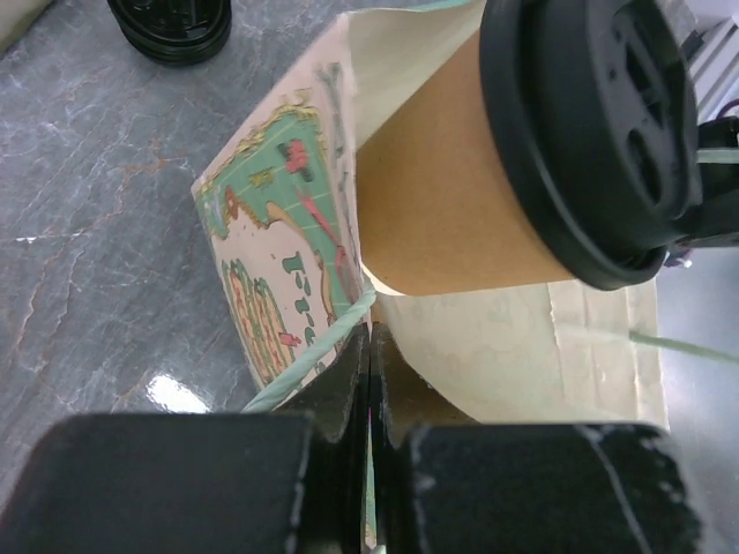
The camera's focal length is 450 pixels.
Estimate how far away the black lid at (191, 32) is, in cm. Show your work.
True size ≈ 7.8 cm
Edges: (124, 32), (229, 32)
Size in the image = 229 − 124 = 105 px
Distance from the camera = focal length × true size / size in the image = 450 × 7.8 / 105 = 33.4 cm
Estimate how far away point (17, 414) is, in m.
0.336
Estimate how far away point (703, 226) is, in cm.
12.1
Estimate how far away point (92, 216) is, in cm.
36.0
